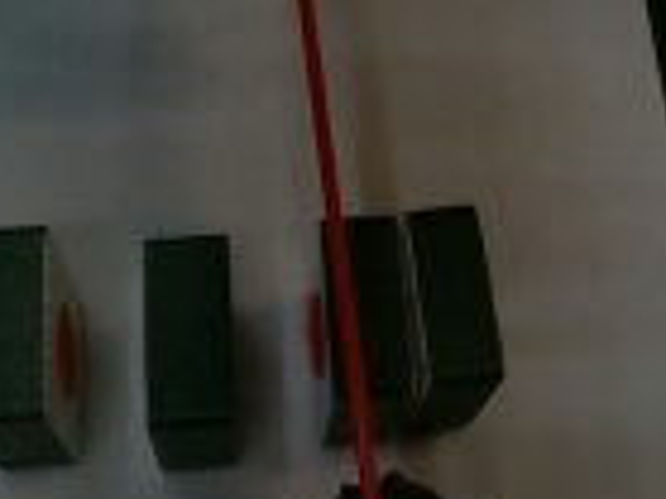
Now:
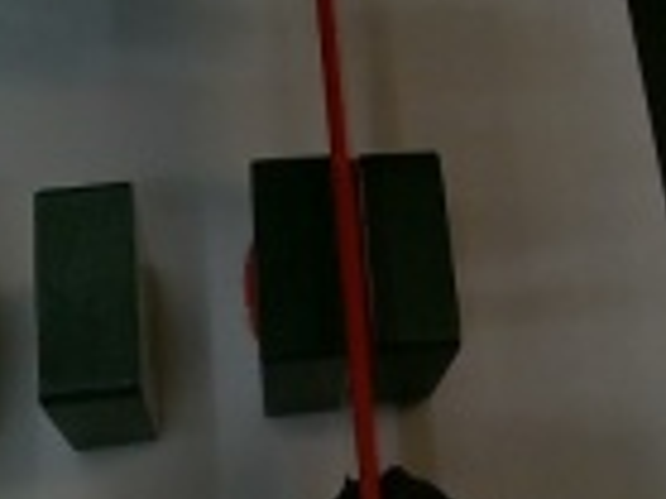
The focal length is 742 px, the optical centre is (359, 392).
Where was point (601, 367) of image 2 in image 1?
[630, 399]
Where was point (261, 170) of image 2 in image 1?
[326, 227]
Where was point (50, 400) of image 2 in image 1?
[155, 426]
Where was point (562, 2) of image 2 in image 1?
[592, 69]
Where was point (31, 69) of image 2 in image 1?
[118, 128]
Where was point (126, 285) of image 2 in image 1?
[219, 323]
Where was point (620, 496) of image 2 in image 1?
out of view
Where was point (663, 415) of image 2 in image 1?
out of view
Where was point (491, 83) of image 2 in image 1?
[528, 142]
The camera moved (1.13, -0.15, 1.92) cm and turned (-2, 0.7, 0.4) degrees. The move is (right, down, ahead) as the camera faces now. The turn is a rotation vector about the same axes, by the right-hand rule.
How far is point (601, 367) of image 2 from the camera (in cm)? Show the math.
In image 1: (630, 399)
Lens distortion: small
With the camera's turn undone = (630, 399) rotated by (2, -0.7, -0.4) degrees = (620, 371)
Parallax in x = 620 - 601 = 19 px
Pixels from centre = 620 - 359 = 261 px
Depth = (focal length * move right - pixels from centre * move ahead) / parallax = (742 * 1.13 - 261 * 1.92) / 19 = (838.46 - 501.12) / 19 = 337.34 / 19 = 17.8 cm
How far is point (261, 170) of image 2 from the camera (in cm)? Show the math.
In image 1: (326, 227)
Lens distortion: small, but non-square pixels can throw off triangulation
Estimated depth ≈ 14.7 cm
